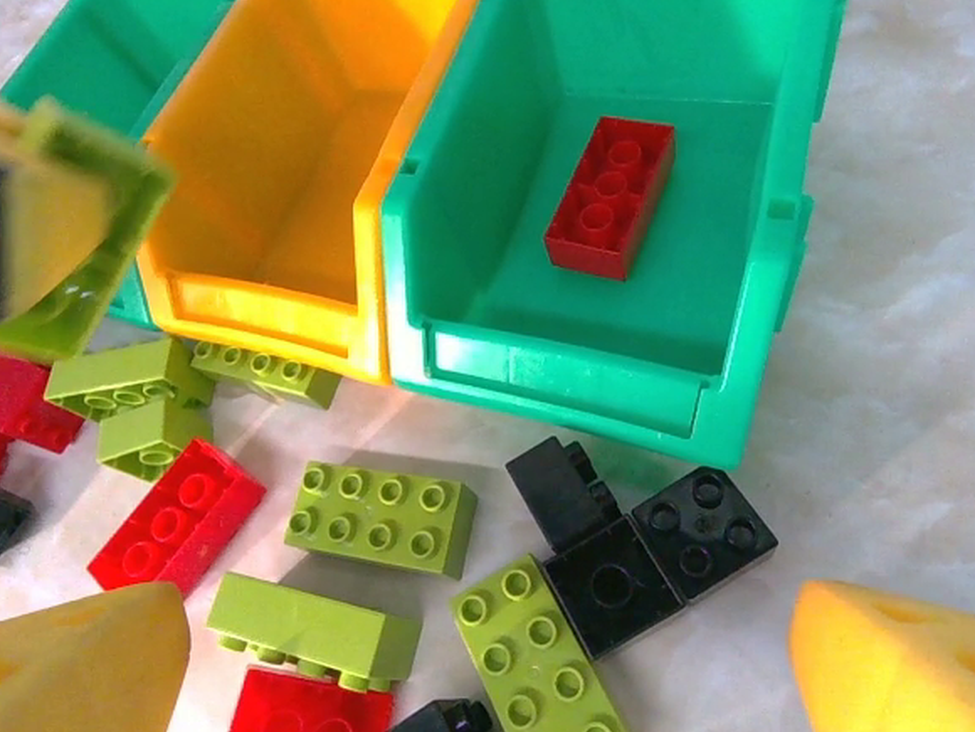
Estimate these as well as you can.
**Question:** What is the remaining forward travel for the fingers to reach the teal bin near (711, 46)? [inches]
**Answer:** Something like 8.8 in.

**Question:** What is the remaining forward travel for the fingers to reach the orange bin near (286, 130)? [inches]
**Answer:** Something like 10.6 in.

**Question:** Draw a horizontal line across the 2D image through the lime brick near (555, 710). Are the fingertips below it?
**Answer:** No.

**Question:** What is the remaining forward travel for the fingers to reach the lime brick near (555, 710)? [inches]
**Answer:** Something like 2.3 in.

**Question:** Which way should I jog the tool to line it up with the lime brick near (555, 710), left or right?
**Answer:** Looks like right.

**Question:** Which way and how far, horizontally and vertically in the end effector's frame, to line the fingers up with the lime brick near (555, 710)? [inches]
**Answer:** You'd move 0.8 in right and 3.9 in down.

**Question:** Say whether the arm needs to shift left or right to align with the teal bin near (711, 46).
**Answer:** I'm going with right.

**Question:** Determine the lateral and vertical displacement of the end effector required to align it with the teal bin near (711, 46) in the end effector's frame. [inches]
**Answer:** Move 3.6 in right and 2.9 in up.

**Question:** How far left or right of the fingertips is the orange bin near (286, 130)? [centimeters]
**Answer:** Around 9.6 cm left.

